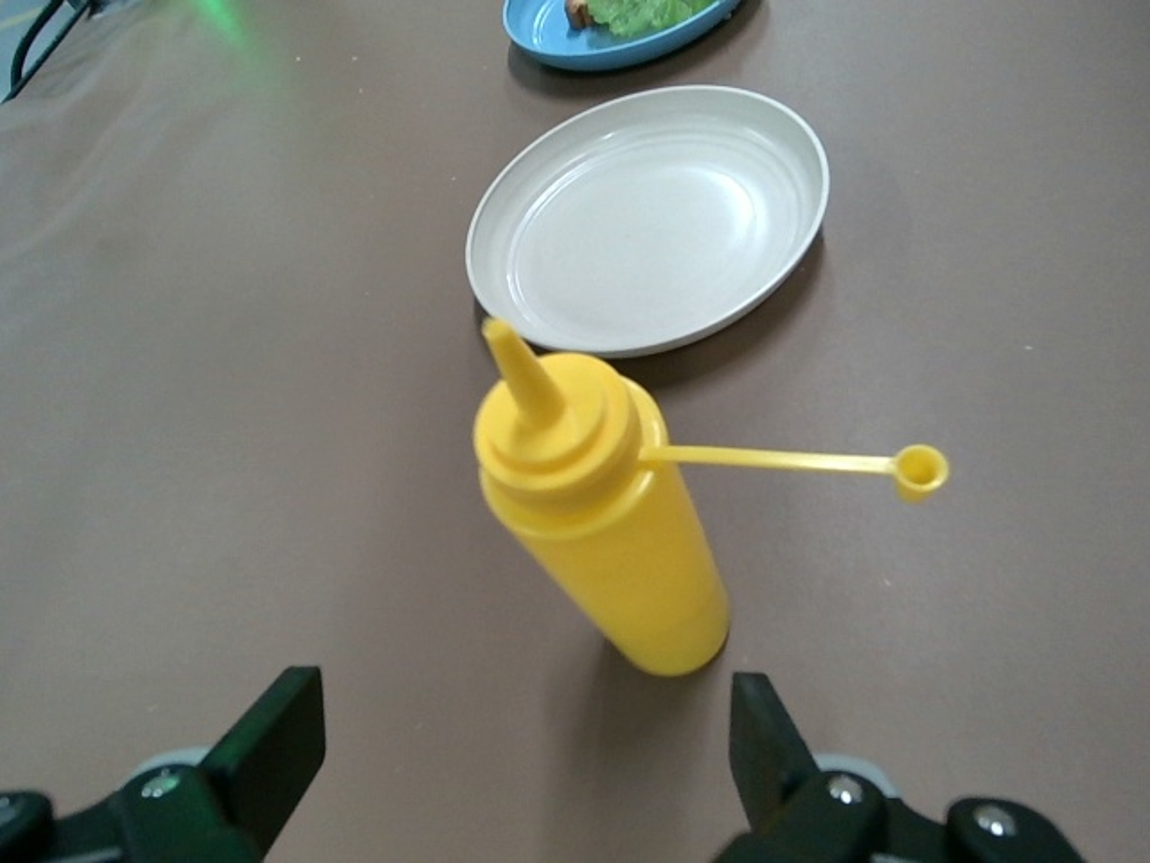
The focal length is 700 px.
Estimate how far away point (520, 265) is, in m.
0.398
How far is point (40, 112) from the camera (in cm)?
78.1
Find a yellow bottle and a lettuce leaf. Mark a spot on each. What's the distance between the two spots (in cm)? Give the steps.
Yellow bottle: at (604, 520), depth ≈ 16.0 cm
Lettuce leaf: at (629, 26), depth ≈ 48.3 cm
Gap in the image plane ≈ 30.7 cm
Depth gap = 48.3 - 16.0 = 32.3 cm
Total distance = √(gap in the image plane² + depth gap²) = √(30.7² + 32.3²) = 44.6 cm
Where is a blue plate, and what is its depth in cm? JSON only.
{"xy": [536, 26], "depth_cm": 53.9}
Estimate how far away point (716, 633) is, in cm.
25.3
